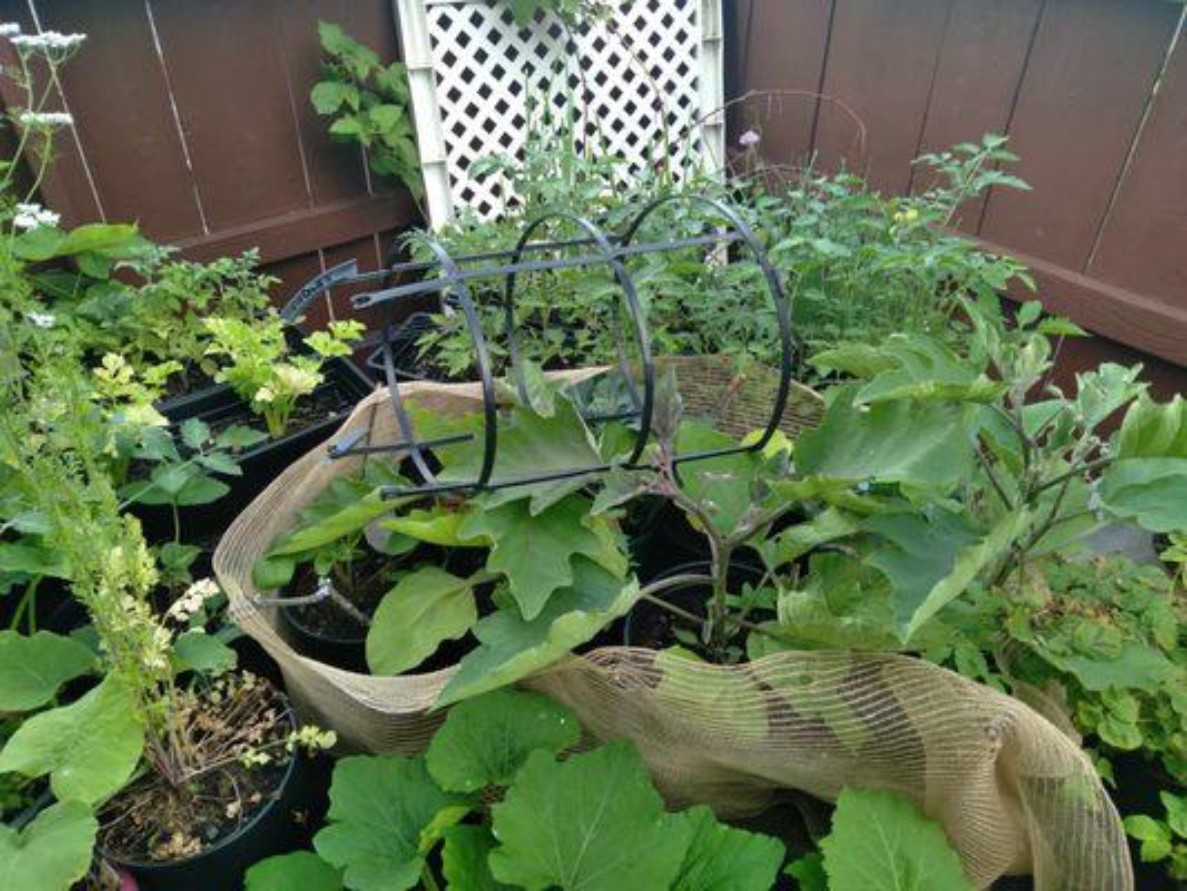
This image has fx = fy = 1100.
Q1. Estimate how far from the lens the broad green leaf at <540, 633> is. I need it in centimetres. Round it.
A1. 113 cm

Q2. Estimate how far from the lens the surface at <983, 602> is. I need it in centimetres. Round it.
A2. 122 cm

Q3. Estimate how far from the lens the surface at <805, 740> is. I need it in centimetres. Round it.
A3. 116 cm

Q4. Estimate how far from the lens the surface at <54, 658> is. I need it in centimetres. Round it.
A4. 128 cm

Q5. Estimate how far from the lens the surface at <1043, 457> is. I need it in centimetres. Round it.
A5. 118 cm

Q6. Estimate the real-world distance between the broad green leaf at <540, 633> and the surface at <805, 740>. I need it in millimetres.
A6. 303 mm

